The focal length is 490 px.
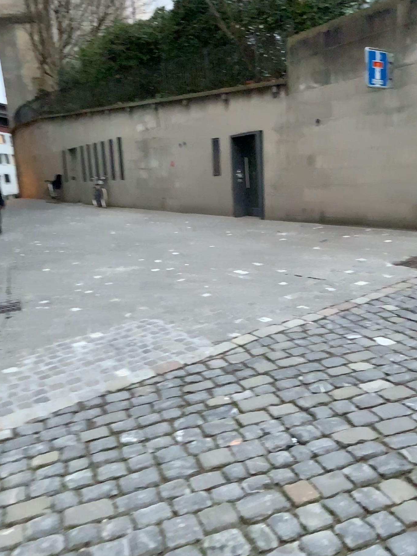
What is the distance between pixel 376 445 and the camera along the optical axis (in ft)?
7.32

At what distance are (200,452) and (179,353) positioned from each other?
1281 mm

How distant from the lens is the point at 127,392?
120 inches

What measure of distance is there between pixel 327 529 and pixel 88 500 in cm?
99

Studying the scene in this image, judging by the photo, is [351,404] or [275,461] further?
[351,404]

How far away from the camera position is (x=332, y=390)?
2.79 metres

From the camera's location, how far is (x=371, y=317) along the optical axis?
3.98 meters

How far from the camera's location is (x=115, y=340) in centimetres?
397

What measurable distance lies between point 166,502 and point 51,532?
1.49ft

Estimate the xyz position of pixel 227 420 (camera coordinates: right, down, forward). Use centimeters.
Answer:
(10, 76, 260)

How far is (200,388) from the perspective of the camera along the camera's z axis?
3018 millimetres

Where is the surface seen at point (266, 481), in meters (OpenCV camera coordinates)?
(0.25, 0.86, 2.07)

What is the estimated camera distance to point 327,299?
4.52 metres

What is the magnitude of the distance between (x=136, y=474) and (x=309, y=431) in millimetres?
859

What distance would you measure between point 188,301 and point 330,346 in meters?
1.76

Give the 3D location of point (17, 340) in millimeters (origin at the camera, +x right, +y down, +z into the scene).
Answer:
(-1653, 540, 4220)

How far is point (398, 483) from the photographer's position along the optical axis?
1972mm

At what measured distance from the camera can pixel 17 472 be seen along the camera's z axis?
7.64 feet

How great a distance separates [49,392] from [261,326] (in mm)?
1723
